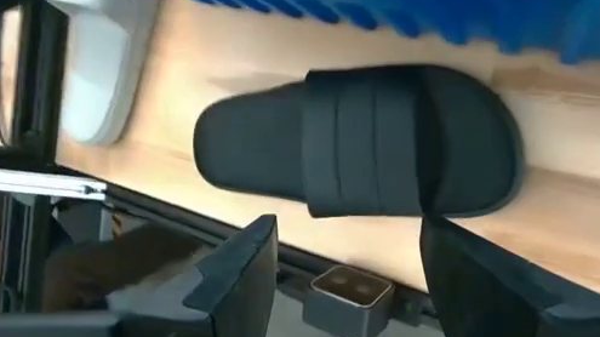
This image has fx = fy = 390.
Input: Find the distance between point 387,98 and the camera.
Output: Somewhere near 218 millimetres.
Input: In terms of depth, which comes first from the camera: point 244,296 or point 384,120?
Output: Point 244,296, I think.
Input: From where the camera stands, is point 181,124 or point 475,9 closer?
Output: It looks like point 475,9 is nearer.
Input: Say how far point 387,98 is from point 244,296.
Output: roughly 169 millimetres
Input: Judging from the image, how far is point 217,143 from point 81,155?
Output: I'd say 240 millimetres.
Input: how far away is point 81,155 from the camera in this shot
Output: The depth is 457 millimetres.
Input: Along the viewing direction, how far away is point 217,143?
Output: Its depth is about 305 millimetres.
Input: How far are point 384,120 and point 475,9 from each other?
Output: About 70 millimetres, straight-line.
